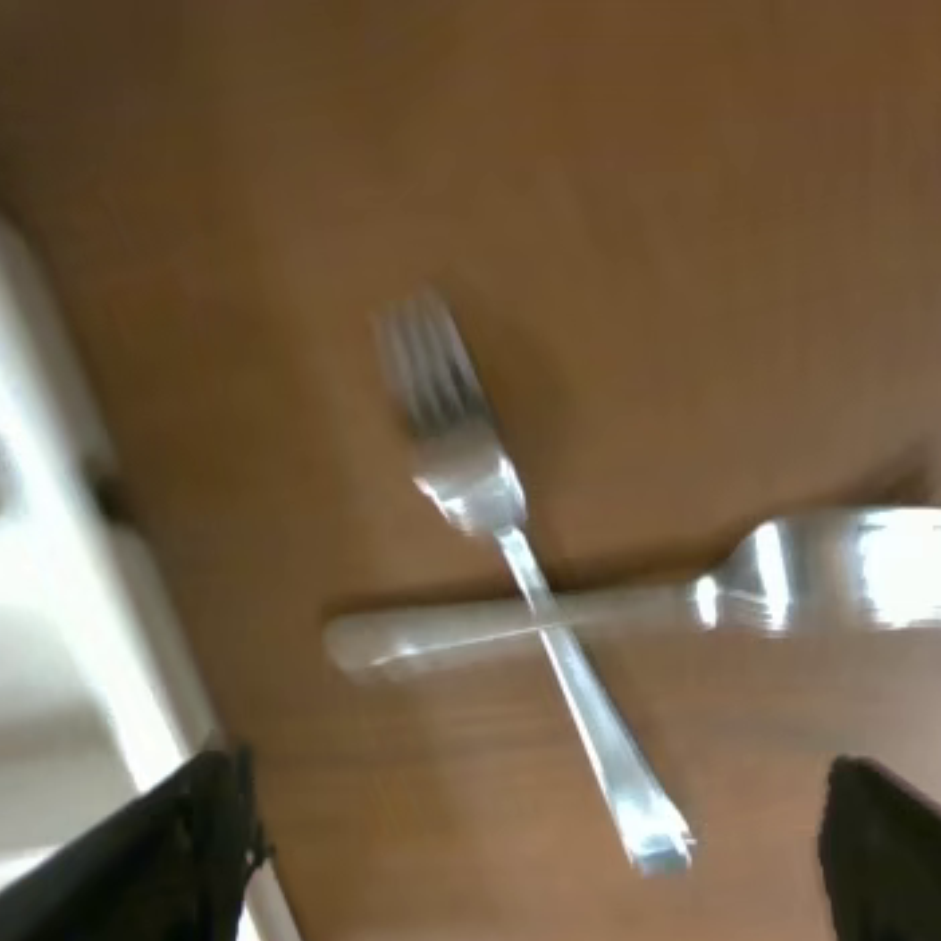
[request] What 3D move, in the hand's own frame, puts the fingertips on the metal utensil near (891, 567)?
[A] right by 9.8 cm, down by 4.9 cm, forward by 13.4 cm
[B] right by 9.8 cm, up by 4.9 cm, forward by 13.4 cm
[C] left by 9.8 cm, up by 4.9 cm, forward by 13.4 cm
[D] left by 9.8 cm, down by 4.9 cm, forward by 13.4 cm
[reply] [A]
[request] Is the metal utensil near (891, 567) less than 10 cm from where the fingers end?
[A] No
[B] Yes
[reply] [A]
